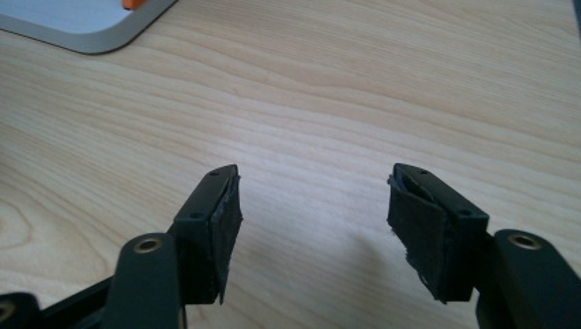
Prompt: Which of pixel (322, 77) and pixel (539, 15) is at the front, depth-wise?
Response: Looking at pixel (322, 77) and pixel (539, 15), what sits nearer the lens is pixel (322, 77).

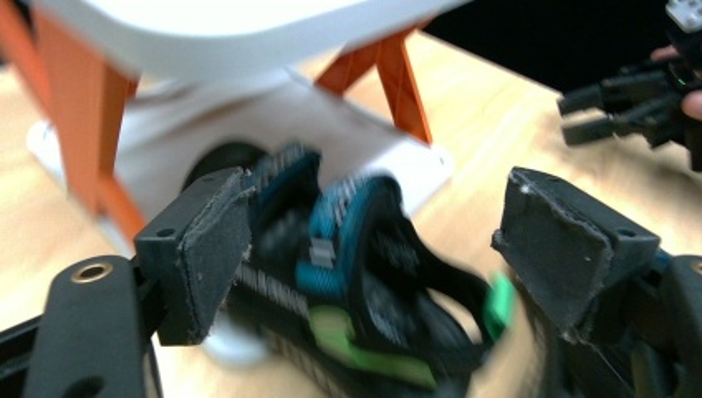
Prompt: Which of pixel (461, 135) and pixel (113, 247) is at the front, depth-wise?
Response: Looking at pixel (461, 135) and pixel (113, 247), what sits nearer the lens is pixel (113, 247).

